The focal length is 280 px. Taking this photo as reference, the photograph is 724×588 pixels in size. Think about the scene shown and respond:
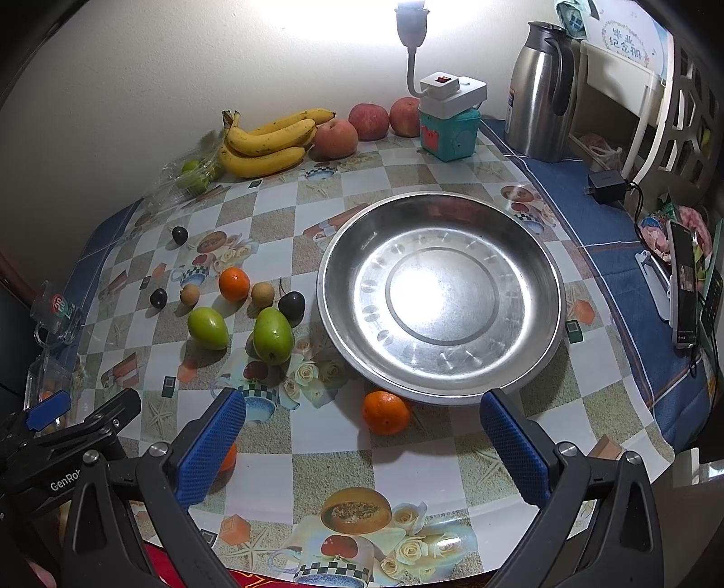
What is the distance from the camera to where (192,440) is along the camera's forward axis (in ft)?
0.23

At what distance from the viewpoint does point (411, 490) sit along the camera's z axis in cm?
17.7

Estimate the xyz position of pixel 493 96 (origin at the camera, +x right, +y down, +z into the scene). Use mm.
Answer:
(295, -477, 425)

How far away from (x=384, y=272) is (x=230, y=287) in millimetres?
164

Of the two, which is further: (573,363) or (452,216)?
(452,216)

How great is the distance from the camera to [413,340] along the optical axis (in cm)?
24.4

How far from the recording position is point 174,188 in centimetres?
42.4

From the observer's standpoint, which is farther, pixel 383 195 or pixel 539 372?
pixel 383 195

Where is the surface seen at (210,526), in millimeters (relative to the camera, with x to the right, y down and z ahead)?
(-137, 196, 167)

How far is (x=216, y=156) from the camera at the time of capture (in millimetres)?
405

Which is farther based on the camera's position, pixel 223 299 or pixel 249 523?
pixel 223 299

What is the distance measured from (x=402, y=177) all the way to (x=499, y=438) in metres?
0.36

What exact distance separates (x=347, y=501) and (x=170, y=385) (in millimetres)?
222

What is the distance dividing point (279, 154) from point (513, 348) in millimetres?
437

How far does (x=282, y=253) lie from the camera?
31.8 cm

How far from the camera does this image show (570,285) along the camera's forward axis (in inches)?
9.66

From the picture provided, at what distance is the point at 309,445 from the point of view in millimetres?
208

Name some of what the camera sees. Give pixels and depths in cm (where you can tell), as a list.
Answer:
- steel flask (541, 88)
- empty steel plate (534, 253): 24.4 cm
- orange (386, 412): 18.5 cm
- teal box (448, 129): 32.4 cm
